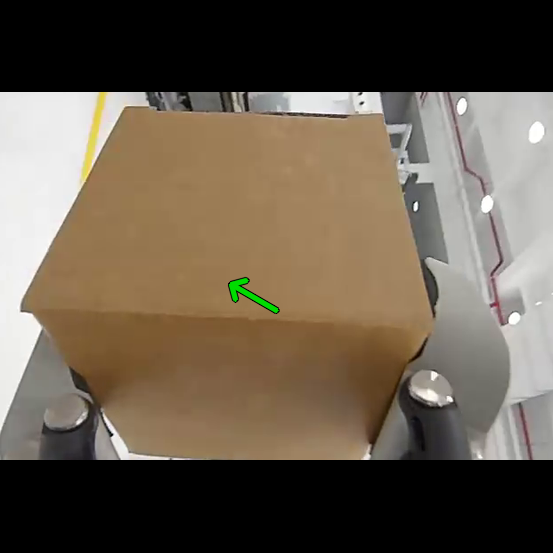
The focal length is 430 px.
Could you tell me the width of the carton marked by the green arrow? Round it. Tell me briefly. Something like 8 centimeters.
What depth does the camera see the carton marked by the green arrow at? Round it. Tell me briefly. The carton marked by the green arrow sits about 8 centimeters away.
